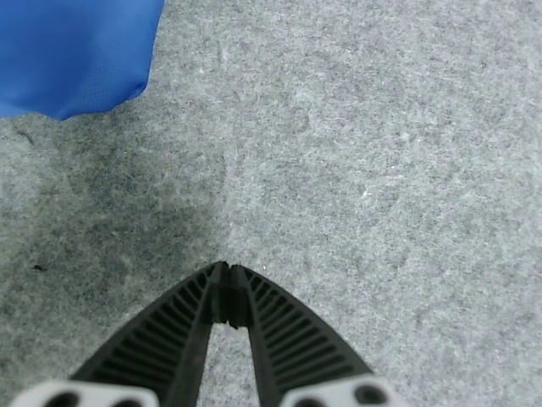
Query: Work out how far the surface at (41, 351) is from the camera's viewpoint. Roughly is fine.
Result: 0.16 metres
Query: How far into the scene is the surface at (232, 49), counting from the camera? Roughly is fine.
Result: 0.20 metres
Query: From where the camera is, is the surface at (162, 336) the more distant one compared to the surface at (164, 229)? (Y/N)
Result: N
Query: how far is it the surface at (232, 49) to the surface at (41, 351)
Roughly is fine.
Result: 0.17 metres
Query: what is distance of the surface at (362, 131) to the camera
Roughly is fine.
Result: 0.20 metres
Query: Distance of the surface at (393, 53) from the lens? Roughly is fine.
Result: 0.21 metres
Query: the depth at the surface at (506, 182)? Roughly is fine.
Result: 0.20 metres
